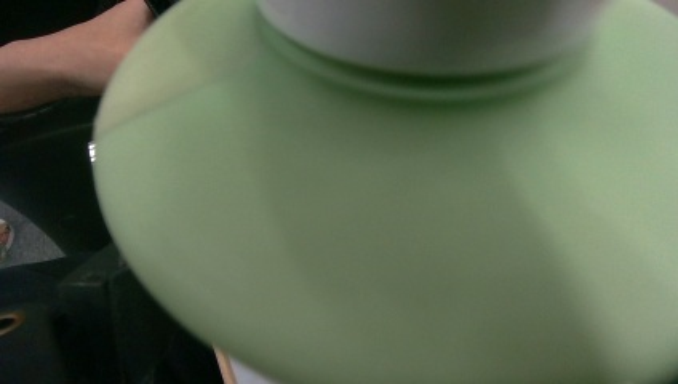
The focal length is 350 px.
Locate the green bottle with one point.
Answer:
(400, 223)

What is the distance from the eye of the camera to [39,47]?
329 millimetres

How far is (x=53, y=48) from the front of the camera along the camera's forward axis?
32.5 centimetres
